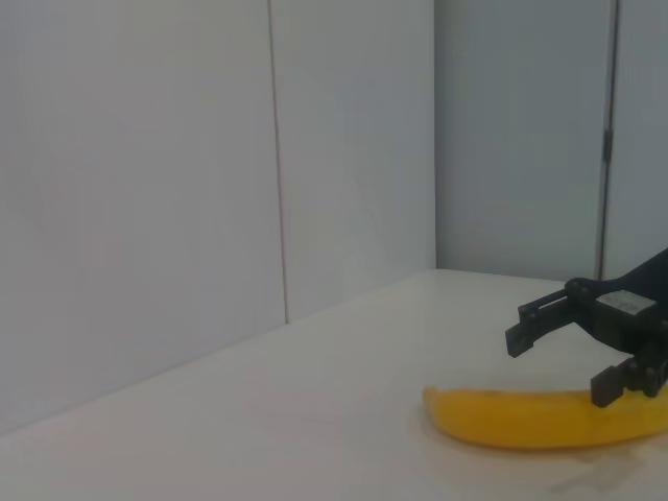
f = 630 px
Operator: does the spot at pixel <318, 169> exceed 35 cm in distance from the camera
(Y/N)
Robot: Y
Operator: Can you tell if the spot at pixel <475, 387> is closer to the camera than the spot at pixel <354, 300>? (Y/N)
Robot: Y
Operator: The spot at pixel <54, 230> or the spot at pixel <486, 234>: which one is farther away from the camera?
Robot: the spot at pixel <486, 234>
